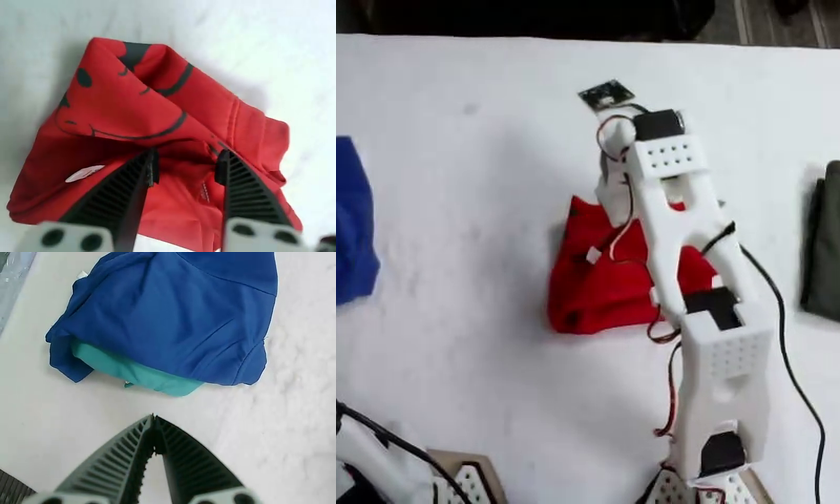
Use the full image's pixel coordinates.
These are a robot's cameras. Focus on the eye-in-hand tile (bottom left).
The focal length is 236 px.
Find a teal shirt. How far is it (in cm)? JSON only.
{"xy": [142, 375], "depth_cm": 26.3}
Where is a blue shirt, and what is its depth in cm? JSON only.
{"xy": [183, 314], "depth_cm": 24.9}
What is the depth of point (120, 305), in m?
0.239
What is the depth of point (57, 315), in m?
0.343
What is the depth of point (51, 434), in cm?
32.1
